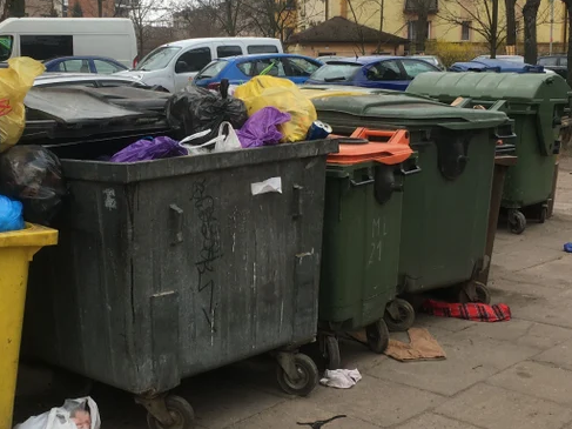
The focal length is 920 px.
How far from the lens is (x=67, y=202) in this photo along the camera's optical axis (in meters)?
3.85

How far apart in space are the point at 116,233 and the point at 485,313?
3146 mm

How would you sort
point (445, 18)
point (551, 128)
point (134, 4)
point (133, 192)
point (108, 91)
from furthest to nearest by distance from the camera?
1. point (445, 18)
2. point (134, 4)
3. point (551, 128)
4. point (108, 91)
5. point (133, 192)

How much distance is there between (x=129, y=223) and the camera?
12.1 feet

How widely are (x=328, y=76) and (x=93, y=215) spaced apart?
519 inches

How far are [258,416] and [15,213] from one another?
160 centimetres

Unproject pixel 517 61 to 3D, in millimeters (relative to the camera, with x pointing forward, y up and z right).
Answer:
(26557, 4327, 6501)

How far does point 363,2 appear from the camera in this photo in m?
50.3

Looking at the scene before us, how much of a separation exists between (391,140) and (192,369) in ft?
6.50

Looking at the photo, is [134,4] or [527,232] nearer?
[527,232]

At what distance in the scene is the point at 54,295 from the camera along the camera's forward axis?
405 cm

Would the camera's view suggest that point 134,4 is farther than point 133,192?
Yes

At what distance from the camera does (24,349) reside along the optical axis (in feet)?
14.1

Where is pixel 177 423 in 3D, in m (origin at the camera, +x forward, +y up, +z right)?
(4.05, -0.92, -0.48)

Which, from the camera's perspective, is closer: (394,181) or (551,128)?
(394,181)

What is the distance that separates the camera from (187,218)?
3977 mm

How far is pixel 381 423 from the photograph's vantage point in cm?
435

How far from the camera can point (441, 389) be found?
190 inches

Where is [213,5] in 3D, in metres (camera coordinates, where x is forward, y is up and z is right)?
(34.29, 7.88, -2.75)

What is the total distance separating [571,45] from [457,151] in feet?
35.6

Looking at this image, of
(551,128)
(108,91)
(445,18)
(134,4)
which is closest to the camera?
(108,91)

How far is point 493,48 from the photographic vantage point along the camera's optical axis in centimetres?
3642

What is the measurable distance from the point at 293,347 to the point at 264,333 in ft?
0.82
